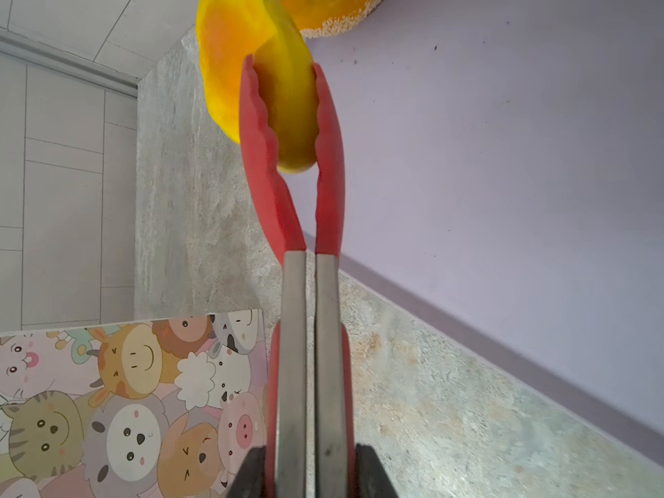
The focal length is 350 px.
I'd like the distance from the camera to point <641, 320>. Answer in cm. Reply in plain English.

Measured from the camera, point <641, 320> is 17.4 cm away.

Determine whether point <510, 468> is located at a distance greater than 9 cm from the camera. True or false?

True

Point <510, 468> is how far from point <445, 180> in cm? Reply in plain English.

distance from point <445, 180> to point <510, 468> is roughly 16.9 cm

